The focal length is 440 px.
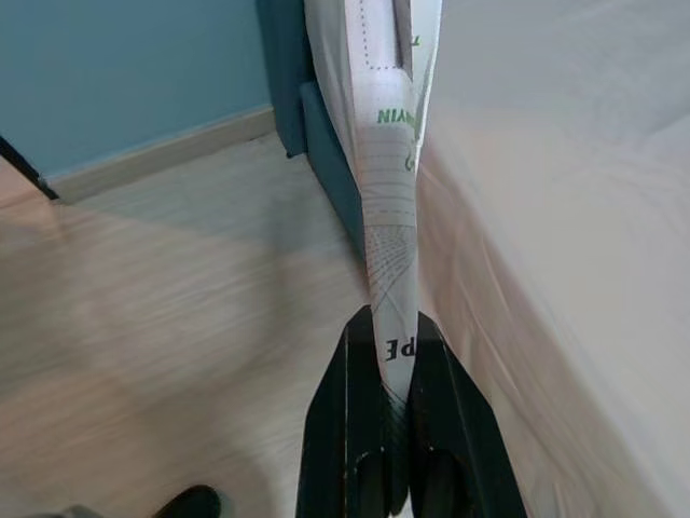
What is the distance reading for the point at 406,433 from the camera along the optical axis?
0.073m

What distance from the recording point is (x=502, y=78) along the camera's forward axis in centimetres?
40.7

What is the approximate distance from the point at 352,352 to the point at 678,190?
16.10 inches

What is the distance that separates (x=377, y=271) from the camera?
70mm

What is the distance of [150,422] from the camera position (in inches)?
30.37

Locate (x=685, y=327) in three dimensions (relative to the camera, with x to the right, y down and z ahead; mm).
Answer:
(251, 55, 317)

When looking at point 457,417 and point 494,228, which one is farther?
point 494,228

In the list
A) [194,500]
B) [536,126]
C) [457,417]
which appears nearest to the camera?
[457,417]

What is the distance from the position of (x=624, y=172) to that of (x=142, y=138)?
785mm

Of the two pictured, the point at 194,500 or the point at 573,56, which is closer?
the point at 573,56

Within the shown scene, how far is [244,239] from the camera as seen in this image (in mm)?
843

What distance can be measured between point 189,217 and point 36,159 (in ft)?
0.899

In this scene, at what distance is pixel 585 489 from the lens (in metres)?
0.312

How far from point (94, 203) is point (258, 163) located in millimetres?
336

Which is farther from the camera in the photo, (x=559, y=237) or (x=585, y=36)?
(x=585, y=36)

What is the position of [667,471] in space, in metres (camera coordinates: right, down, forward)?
(0.209, 0.141, 0.279)

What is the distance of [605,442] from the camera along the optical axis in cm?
29.2

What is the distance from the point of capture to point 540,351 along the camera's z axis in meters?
0.317

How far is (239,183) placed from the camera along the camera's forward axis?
885mm

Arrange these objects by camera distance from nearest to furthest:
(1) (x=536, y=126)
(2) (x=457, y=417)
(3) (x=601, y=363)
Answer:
(2) (x=457, y=417), (3) (x=601, y=363), (1) (x=536, y=126)

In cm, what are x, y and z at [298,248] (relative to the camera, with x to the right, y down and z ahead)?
(-8.7, -0.7, 83.2)

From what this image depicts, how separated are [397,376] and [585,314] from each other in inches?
11.86

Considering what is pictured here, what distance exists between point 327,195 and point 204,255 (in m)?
0.265
